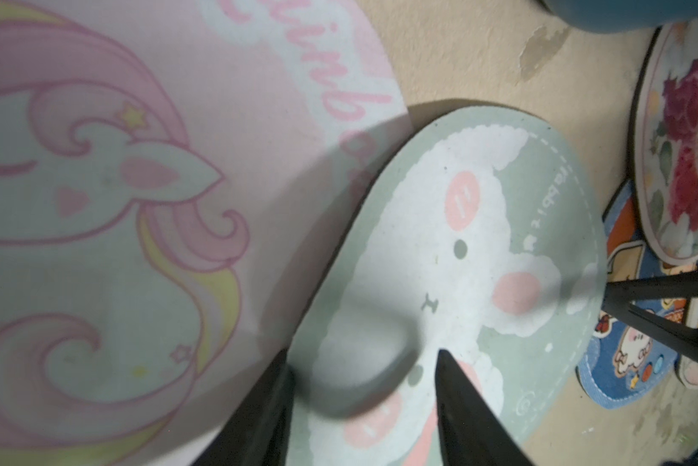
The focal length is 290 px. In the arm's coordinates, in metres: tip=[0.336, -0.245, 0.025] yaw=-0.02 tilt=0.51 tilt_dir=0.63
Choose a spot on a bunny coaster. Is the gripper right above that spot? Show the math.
Bunny coaster: at (467, 268)
Spot straight below the gripper: (370, 357)
Gap right in the image ≈ 0.043 m
Gap up in the image ≈ 0.023 m
Image right, in the arm's axes = (cos(yaw), sin(yaw)) = (cos(-0.02), sin(-0.02)) = (1.000, -0.020)
Image up, in the arm's axes = (-sin(yaw), cos(yaw)) = (0.020, 1.000)
Move = gap right × image right + gap up × image up = 0.043 × (1.000, -0.020) + 0.023 × (0.020, 1.000) = (0.043, 0.022) m
Goal = tip + move = (0.336, -0.245) + (0.043, 0.022) = (0.379, -0.223) m
Distance to move = √(0.043² + 0.022²) = 0.048 m
Lined up (within 0.02 m)? 0.048 ≥ 0.02, so no
